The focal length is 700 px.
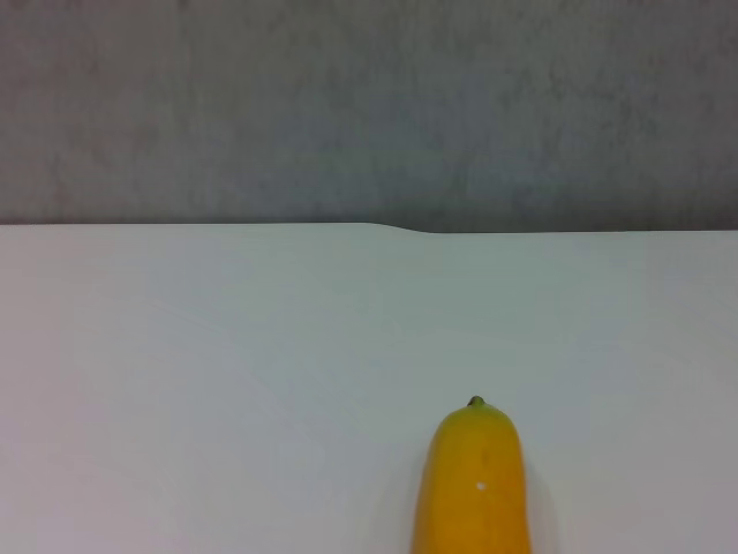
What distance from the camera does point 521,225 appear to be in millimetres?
556

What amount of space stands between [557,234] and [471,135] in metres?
0.098

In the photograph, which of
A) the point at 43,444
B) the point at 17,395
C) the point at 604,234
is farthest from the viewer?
the point at 604,234

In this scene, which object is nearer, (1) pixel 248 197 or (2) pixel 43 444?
(2) pixel 43 444

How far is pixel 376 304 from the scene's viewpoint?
0.415m

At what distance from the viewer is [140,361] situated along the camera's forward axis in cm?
35.4

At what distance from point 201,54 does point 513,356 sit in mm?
272

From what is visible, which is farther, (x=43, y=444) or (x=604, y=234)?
(x=604, y=234)

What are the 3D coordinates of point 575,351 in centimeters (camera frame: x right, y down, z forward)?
(11.5, 3.8, 37.7)

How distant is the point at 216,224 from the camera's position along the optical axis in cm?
50.2

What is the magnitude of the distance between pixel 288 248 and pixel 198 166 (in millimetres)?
84

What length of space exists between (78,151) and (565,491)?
367 millimetres

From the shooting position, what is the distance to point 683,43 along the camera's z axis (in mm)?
508

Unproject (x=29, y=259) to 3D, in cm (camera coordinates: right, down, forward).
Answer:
(-20.8, -1.3, 44.5)

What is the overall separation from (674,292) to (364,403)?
0.232 m

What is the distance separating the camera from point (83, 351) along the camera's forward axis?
14.19 inches

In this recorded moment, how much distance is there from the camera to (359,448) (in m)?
0.300

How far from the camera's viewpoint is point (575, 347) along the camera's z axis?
1.248 ft

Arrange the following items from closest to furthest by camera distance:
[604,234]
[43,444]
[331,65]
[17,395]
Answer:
[43,444], [17,395], [331,65], [604,234]

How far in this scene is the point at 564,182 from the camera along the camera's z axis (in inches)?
21.38

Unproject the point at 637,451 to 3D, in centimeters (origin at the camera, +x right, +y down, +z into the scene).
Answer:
(11.8, 7.4, 30.3)

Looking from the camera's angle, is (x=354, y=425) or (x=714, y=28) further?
(x=714, y=28)

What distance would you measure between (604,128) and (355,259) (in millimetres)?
218
